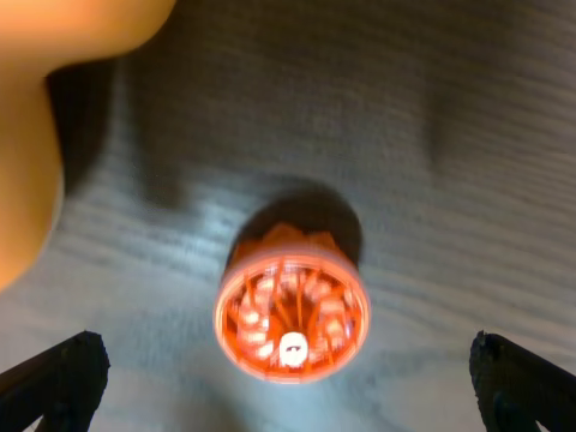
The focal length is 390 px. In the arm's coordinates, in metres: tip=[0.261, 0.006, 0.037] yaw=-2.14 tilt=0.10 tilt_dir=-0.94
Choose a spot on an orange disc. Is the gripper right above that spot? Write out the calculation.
Orange disc: pixel (291, 317)
Spot straight below the gripper: (279, 294)
Offset right in the image ~ 0.004 m
Offset up in the image ~ -0.008 m
Image right, in the arm's axes = (cos(yaw), sin(yaw)) = (cos(-2.14), sin(-2.14)) = (-0.539, -0.842)
Image up, in the arm's axes = (-sin(yaw), cos(yaw)) = (0.842, -0.539)
Move = offset right * image right + offset up * image up = 0.004 * (-0.539, -0.842) + (-0.008) * (0.842, -0.539) = (-0.009, 0.001) m
Target = tip + move = (0.261, 0.006) + (-0.009, 0.001) = (0.252, 0.007) m
Length of the move = sqrt((-0.009)**2 + 0.001**2) = 0.009 m
Lined up (within 0.02 m)? 0.009 < 0.02, so yes
